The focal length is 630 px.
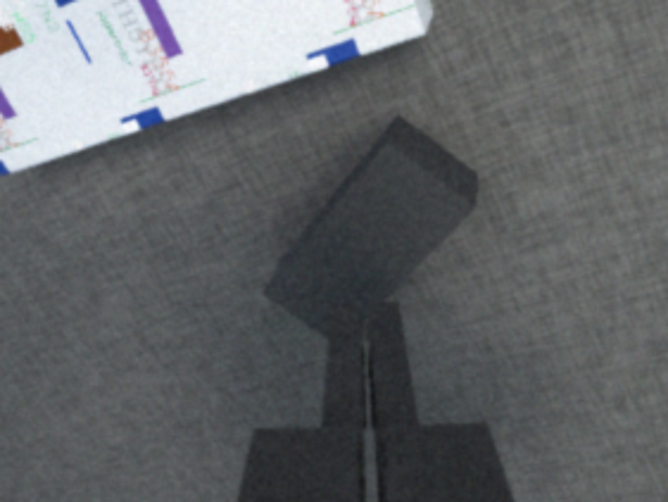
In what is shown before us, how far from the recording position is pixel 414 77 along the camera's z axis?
206mm

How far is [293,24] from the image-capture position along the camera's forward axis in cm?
17.5

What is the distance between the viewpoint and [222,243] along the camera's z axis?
0.861ft

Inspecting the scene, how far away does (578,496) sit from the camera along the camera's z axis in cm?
29.5

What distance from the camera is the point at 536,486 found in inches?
11.71

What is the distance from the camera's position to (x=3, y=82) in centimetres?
20.7

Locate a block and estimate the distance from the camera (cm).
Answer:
(374, 227), 21.2 cm

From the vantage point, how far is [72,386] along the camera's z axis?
1.095 ft
